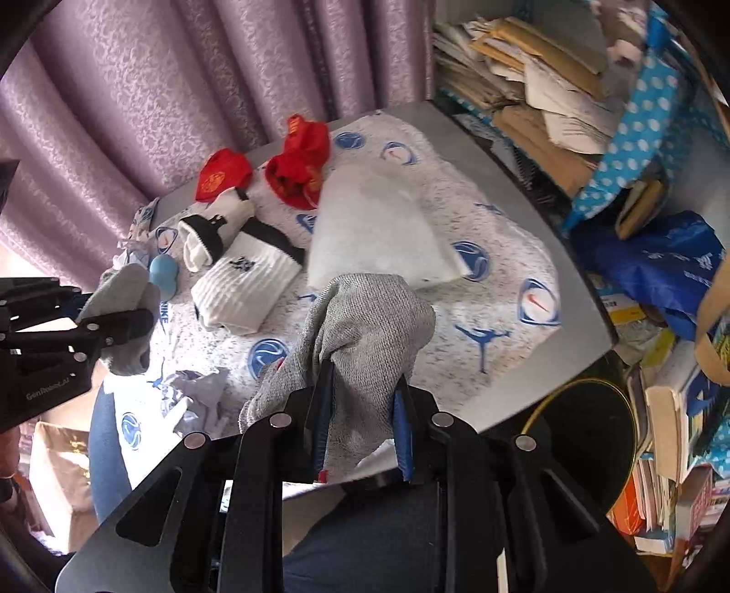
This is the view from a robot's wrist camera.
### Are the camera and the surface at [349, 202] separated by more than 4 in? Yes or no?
yes

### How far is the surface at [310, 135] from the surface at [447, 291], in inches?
8.6

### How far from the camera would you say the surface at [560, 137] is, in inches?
8.9

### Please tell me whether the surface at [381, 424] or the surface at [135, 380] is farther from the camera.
surface at [135, 380]

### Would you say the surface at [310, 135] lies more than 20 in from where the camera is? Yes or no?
no

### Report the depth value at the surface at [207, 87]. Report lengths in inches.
10.1

